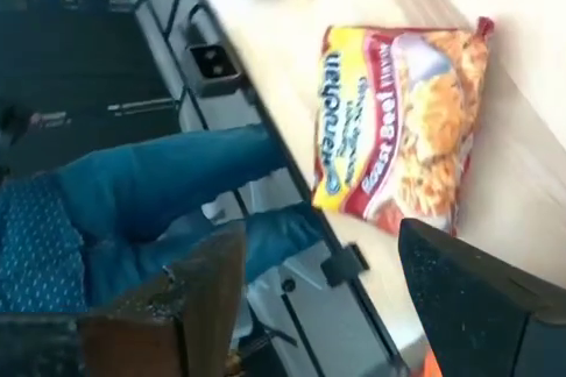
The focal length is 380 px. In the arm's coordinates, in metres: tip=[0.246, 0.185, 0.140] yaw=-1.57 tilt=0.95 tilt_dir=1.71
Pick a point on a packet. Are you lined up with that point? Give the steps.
Packet: pixel (403, 73)
Spot straight below the gripper: (540, 132)
Gap right in the picture ~ -0.059 m
Gap up in the picture ~ 0.022 m
Picture right, in the arm's axes = (cos(yaw), sin(yaw)) = (cos(-1.57), sin(-1.57)) = (0.001, -1.000)
Picture up, in the arm's axes = (-sin(yaw), cos(yaw)) = (1.000, 0.001)
Move = gap right * picture right + gap up * picture up = -0.059 * (0.001, -1.000) + 0.022 * (1.000, 0.001) = (0.022, 0.059) m
New position = tip + move = (0.246, 0.185) + (0.022, 0.059) = (0.268, 0.244) m
Length of the move = sqrt(0.022**2 + 0.059**2) = 0.063 m
Lined up (within 0.02 m)? 0.063 >= 0.02, so no
